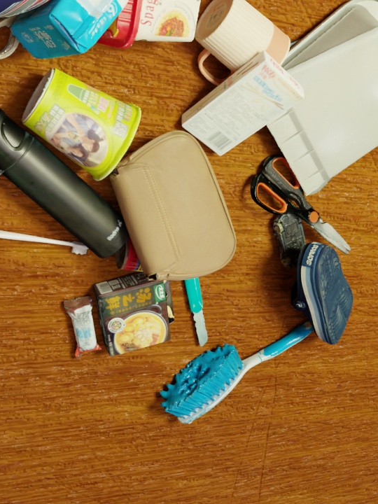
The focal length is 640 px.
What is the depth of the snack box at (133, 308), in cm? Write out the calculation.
Edge pixels: (99, 319), (172, 302)
Actual size across the line of sight: about 11.6 cm
Apparent size = sqrt((172 - 99)^2 + (319 - 302)^2) = 75 px
Distance = focal length * actual size / apparent size = 640 * 11.6 / 75 = 99.0 cm
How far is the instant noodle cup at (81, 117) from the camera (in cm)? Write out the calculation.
Edge pixels: (31, 96), (127, 149)
Actual size across the line of sight: about 14.1 cm
Apparent size = sqrt((127 - 31)^2 + (149 - 96)^2) = 110 px
Distance = focal length * actual size / apparent size = 640 * 14.1 / 110 = 82.0 cm
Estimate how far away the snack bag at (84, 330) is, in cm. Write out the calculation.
Edge pixels: (76, 297), (88, 351)
Actual size across the line of sight: about 8.4 cm
Apparent size = sqrt((88 - 76)^2 + (351 - 297)^2) = 55 px
Distance = focal length * actual size / apparent size = 640 * 8.4 / 55 = 97.7 cm
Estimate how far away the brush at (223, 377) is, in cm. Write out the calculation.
Edge pixels: (178, 420), (308, 322)
Actual size across the line of sight: about 28.5 cm
Apparent size = sqrt((308 - 178)^2 + (420 - 322)^2) = 163 px
Distance = focal length * actual size / apparent size = 640 * 28.5 / 163 = 111.9 cm
